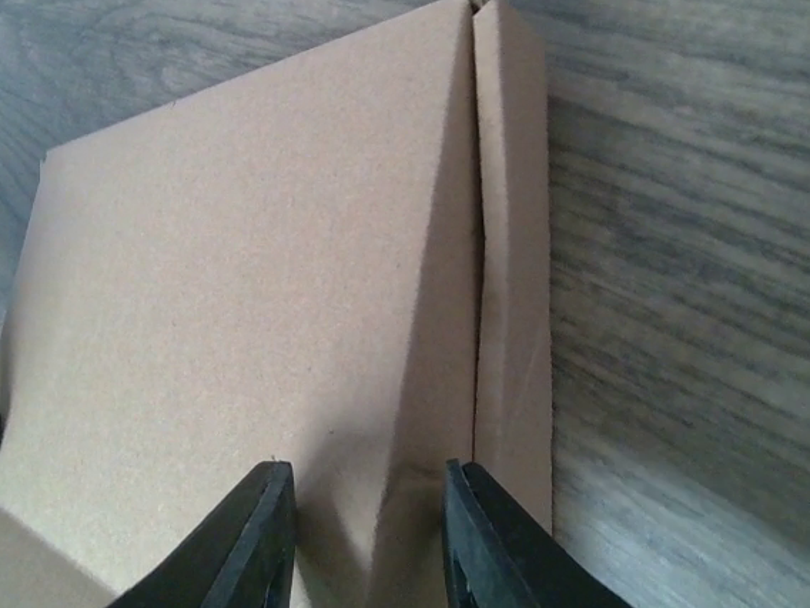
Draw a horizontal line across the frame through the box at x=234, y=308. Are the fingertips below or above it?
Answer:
In the frame, the fingertips are below the box at x=234, y=308.
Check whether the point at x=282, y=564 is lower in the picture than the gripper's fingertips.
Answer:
Yes.
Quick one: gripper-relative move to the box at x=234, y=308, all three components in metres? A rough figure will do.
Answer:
The gripper-frame move from the fingertips to the box is 0.03m left, 0.01m up and 0.04m forward.
